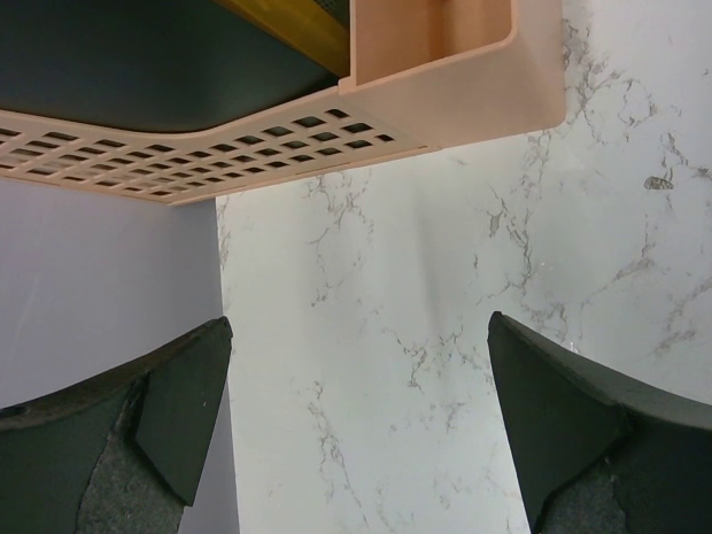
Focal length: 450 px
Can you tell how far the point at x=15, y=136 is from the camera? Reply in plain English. Its depth is about 0.227 meters.
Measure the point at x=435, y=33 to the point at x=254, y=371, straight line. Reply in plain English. 0.250 meters or so.
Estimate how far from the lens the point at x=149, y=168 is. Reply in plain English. The point at x=149, y=168 sits about 0.288 meters away.
